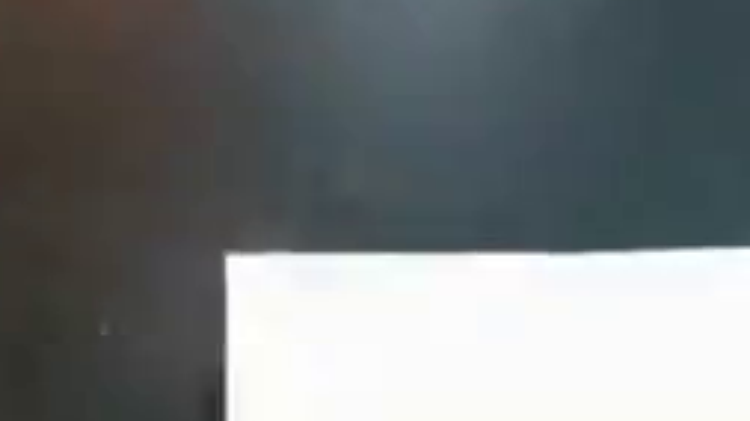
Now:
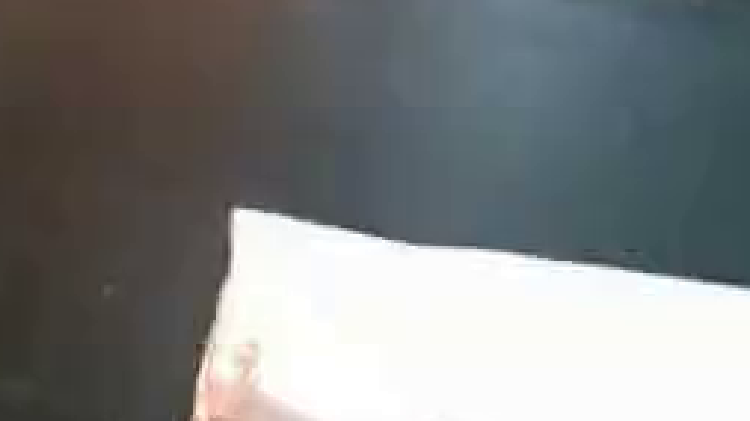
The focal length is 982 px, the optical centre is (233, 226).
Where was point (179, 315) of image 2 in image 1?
[181, 342]
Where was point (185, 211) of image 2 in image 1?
[163, 225]
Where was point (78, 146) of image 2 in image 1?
[45, 172]
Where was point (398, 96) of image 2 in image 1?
[344, 46]
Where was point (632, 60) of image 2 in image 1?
out of view
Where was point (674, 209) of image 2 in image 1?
[627, 120]
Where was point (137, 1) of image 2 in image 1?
out of view
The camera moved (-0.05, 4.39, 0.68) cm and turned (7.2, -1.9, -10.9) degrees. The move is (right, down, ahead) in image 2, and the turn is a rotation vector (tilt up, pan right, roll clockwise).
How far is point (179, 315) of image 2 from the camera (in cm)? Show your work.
In image 1: (181, 342)
Lens distortion: small
Without the rotation = (181, 342) rotated by (-7.2, 1.9, 10.9) degrees = (179, 459)
Parallax in y = 459 - 315 = 144 px
Pixels from centre = 459 - 226 = 233 px
Depth = (focal length * move down - pixels from centre * move ahead) / parallax = (982 * 4.39 - 233 * 0.68) / 144 = (4310.98 - 158.44) / 144 = 4152.54 / 144 = 28.8 cm
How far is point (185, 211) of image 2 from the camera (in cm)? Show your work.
In image 1: (163, 225)
Lens distortion: small
Without the rotation = (163, 225) rotated by (-7.2, 1.9, 10.9) degrees = (185, 338)
Parallax in y = 338 - 211 = 127 px
Pixels from centre = 338 - 226 = 112 px
Depth = (focal length * move down - pixels from centre * move ahead) / parallax = (982 * 4.39 - 112 * 0.68) / 127 = (4310.98 - 76.16) / 127 = 4234.82 / 127 = 33.3 cm
